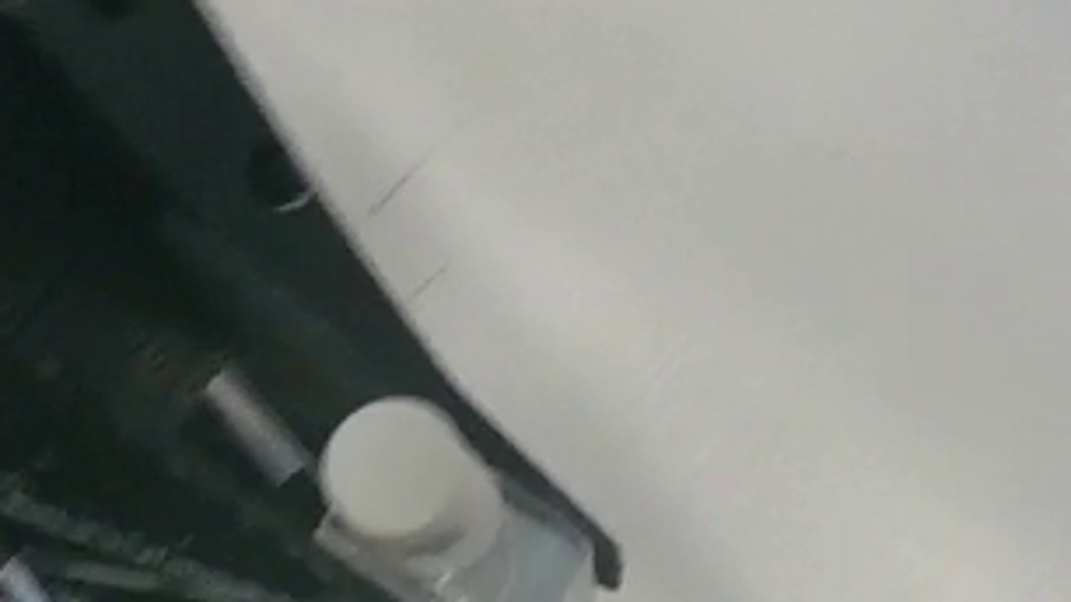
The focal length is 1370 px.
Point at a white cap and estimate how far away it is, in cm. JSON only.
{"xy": [411, 488], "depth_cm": 15.4}
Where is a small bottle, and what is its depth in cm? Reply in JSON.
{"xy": [456, 540], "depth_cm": 16.6}
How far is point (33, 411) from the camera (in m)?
0.162
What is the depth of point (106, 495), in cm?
17.0
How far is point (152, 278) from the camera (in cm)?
18.9
